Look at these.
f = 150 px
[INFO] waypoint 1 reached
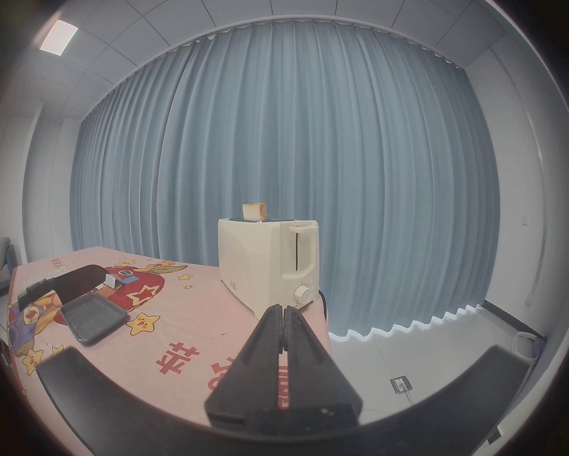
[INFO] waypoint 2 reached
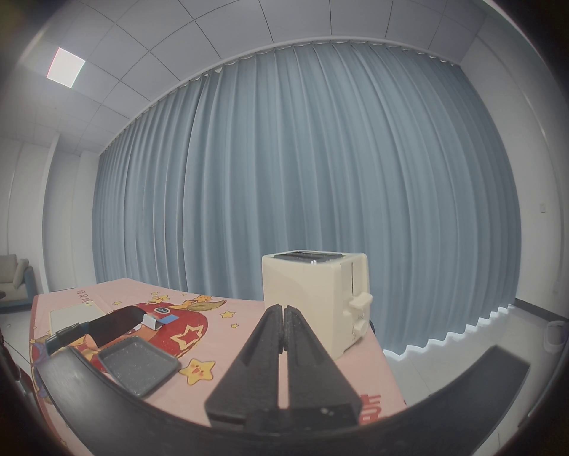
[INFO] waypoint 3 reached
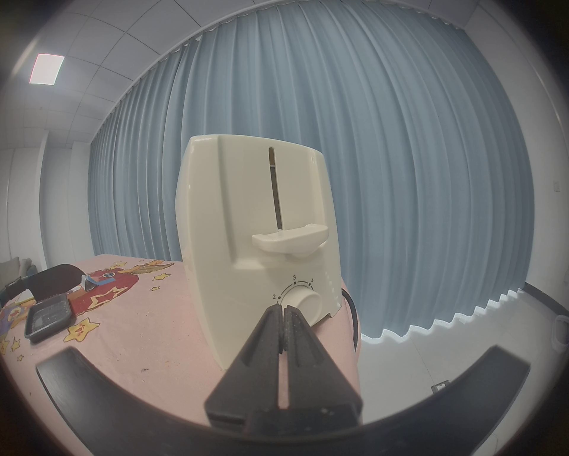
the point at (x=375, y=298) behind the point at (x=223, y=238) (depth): 27 inches.
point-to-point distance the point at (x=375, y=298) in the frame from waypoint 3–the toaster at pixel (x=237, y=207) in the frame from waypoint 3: 38 inches.
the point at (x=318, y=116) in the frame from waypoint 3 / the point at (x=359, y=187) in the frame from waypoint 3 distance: 18 inches.
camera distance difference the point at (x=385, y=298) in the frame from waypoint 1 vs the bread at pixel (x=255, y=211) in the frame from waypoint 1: 25 inches.
